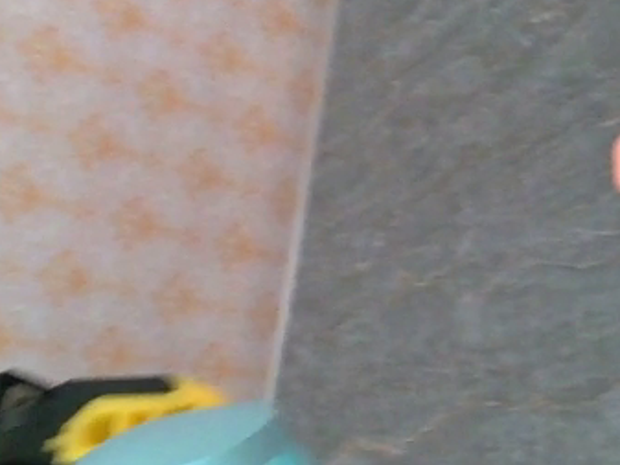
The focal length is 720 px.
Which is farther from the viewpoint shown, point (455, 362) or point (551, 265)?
point (455, 362)

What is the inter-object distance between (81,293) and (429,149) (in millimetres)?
379

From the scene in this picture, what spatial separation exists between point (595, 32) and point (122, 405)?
461 millimetres

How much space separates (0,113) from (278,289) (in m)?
0.365

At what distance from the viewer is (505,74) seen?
59.4 cm

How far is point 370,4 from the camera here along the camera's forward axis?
777 mm

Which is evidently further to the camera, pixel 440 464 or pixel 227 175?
pixel 227 175

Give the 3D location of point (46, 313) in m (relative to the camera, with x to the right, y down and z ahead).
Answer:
(-0.263, 0.081, 0.718)

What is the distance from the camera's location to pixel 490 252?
566 mm

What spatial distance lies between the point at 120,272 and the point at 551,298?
45.1 cm

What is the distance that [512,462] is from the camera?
0.505 metres

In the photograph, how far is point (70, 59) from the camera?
74.2cm

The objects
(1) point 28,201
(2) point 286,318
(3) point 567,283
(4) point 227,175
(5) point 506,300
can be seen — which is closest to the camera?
(3) point 567,283

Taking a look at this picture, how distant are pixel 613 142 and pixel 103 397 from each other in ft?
1.342

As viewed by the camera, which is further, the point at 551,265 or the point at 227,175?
the point at 227,175

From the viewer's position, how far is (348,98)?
0.771 m

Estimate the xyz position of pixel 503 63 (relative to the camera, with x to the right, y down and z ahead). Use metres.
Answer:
(0.160, -0.140, 0.599)

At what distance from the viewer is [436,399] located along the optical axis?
1.890 feet

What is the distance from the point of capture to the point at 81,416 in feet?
0.692

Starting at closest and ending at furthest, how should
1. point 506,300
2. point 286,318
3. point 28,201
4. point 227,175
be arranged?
point 506,300, point 28,201, point 286,318, point 227,175

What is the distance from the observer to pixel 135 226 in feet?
2.541

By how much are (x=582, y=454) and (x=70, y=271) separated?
1.681 ft

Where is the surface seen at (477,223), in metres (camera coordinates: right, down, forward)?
(0.136, -0.007, 0.584)
